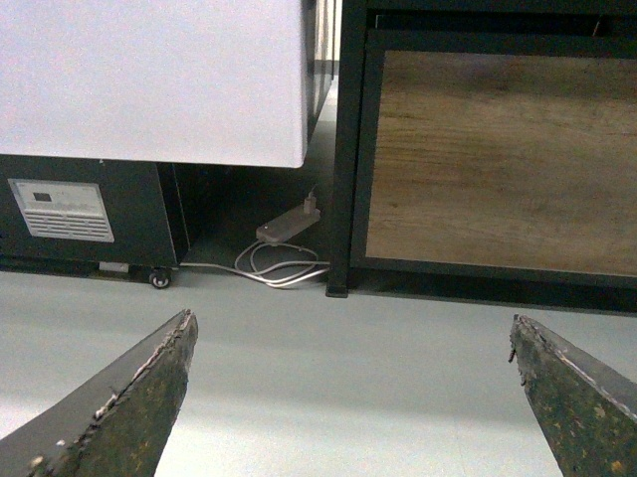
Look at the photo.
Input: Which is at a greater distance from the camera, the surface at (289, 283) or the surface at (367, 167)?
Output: surface at (289, 283)
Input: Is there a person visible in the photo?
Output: No, nobody is visible.
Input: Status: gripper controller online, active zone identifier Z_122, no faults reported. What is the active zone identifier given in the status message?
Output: The active zone identifier is Z_122.
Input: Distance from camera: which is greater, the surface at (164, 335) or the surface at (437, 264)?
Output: surface at (437, 264)
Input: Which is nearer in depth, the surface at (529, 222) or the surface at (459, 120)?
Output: surface at (459, 120)
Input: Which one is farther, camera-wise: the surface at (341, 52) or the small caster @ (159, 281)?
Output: small caster @ (159, 281)
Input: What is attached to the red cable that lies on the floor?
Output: The cable is white, not red; it appears to run to a power strip.
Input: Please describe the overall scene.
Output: The view shows a pale, smooth floor in front of dark furniture or framework, with a wood-grain panel on the right and a large white panel at the upper left. A cable and a power strip lie in the shadowed gap between them. Two dark, speckled gripper fingers extend into the view from the lower corners.
